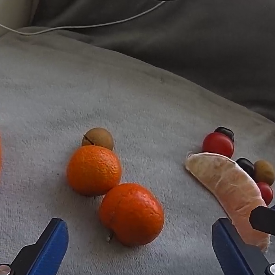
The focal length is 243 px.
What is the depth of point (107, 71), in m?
0.28
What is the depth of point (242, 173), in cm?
20.7
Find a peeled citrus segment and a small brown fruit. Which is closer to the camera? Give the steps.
Peeled citrus segment: at (228, 187), depth ≈ 20.6 cm
Small brown fruit: at (98, 139), depth ≈ 17.8 cm
Depths: 17.8 < 20.6
Closer: small brown fruit
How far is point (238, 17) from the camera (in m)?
0.29
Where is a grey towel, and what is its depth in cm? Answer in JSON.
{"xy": [67, 84], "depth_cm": 23.6}
